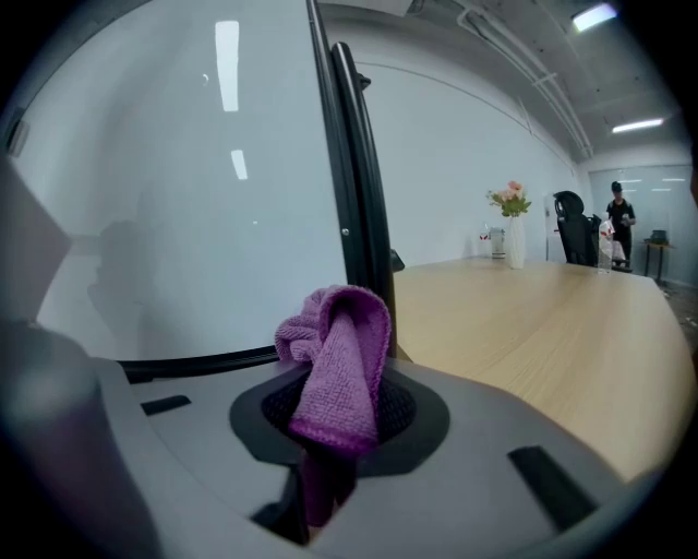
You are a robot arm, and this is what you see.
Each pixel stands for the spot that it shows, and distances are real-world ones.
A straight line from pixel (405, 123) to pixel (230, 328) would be 132.8 cm long.
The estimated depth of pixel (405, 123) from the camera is 82.8 cm.
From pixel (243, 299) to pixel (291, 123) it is 15.1 cm.
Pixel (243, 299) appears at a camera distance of 11.4 cm.
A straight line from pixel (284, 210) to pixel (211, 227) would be 5.8 cm long.
